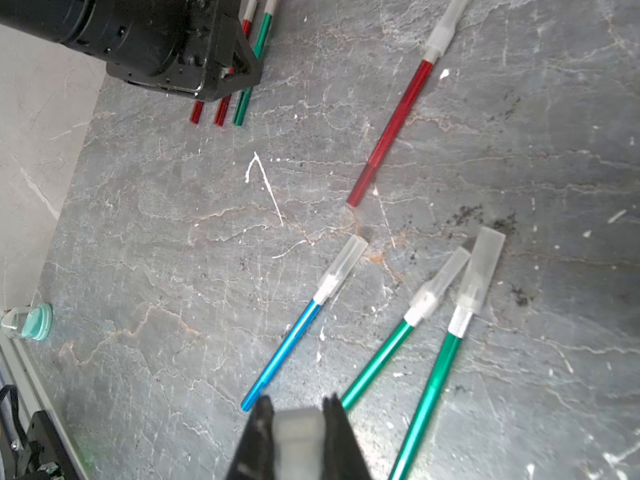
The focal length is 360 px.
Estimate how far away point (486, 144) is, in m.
0.20
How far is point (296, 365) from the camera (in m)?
0.24
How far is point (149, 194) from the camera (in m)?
0.39
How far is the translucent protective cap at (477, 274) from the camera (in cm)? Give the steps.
Real size ≈ 4.0 cm
Endpoints: (466, 310), (493, 230)
Size in pixels = √((493 - 466)² + (310 - 230)²) = 84 px
Depth = focal length · real size / size in pixels = 360 · 4.0 / 84 = 17.1 cm
